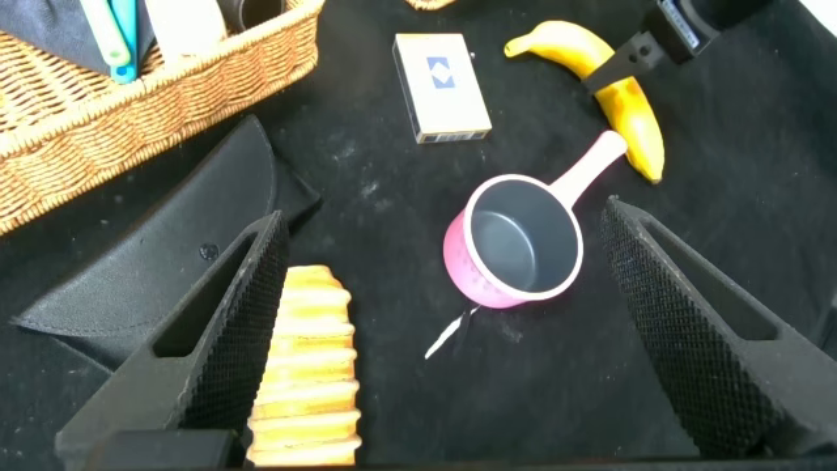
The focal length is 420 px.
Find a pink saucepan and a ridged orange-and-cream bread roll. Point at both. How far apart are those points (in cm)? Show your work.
Pink saucepan: pixel (513, 237), depth ≈ 33.4 cm
Ridged orange-and-cream bread roll: pixel (304, 418), depth ≈ 22.2 cm
Gap in the image plane ≈ 16.7 cm
Depth gap = 33.4 - 22.2 = 11.2 cm
Straight-line distance = sqrt(gap in the image plane^2 + depth gap^2) = sqrt(16.7^2 + 11.2^2) = 20.1 cm
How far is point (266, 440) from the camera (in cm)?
22.0
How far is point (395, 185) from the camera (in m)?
0.324
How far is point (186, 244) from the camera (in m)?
0.240
